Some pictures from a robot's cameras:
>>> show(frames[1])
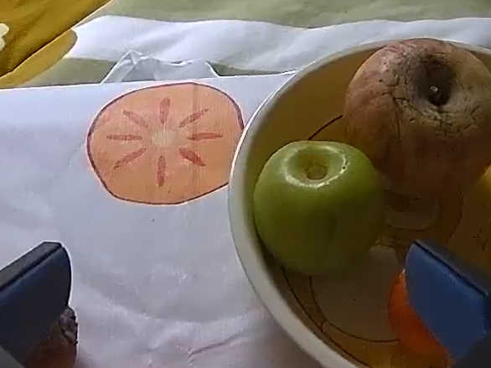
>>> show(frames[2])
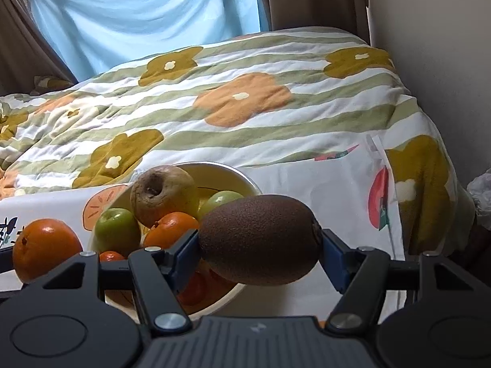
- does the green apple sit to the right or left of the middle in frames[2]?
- Left
